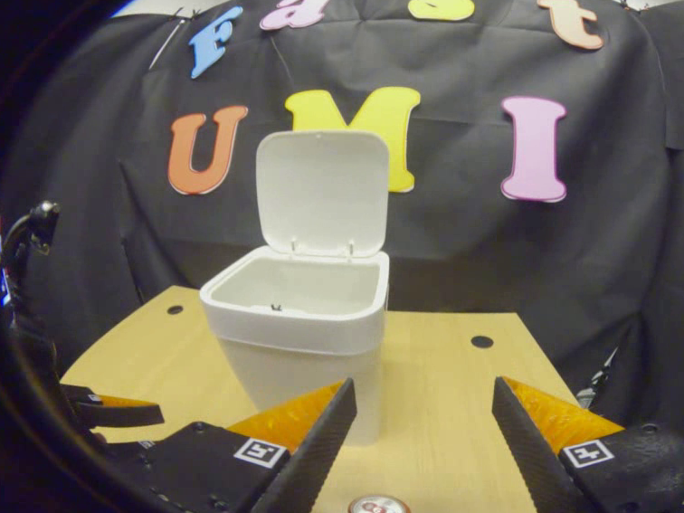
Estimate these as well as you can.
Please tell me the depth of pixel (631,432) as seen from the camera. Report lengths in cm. Somewhere near 3.8 cm.
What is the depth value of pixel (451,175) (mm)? It's 610 mm away.
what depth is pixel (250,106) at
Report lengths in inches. That's 28.1 in.
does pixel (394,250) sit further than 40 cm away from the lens Yes.
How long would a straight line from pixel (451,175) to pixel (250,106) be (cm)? I get 62.5 cm.
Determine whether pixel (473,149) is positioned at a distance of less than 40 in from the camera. Yes.
